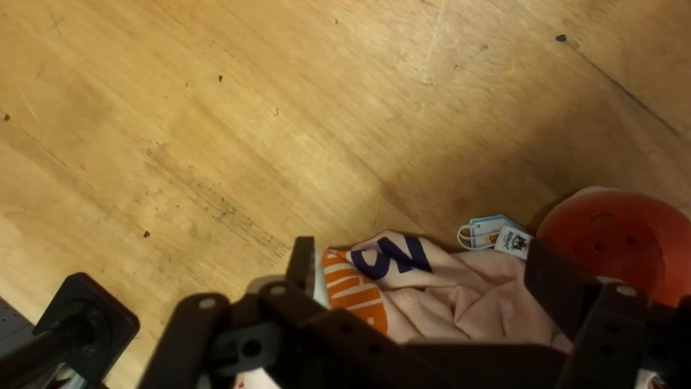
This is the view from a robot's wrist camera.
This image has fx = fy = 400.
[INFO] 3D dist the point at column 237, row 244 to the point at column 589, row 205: 0.248 m
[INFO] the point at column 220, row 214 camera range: 0.318 m
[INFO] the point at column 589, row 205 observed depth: 0.224 m
